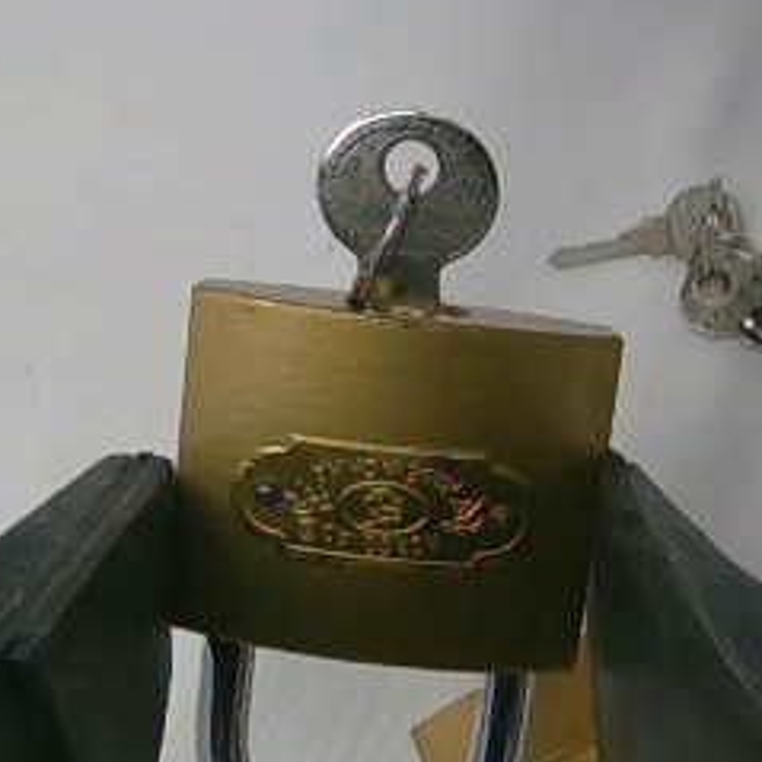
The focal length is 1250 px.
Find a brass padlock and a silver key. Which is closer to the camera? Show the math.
Brass padlock: pixel (390, 444), depth ≈ 13.4 cm
Silver key: pixel (703, 212), depth ≈ 28.0 cm
Compare the depths: 13.4 < 28.0
Answer: brass padlock
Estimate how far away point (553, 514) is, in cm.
13.7
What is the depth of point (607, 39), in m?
0.31
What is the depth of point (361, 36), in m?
0.33
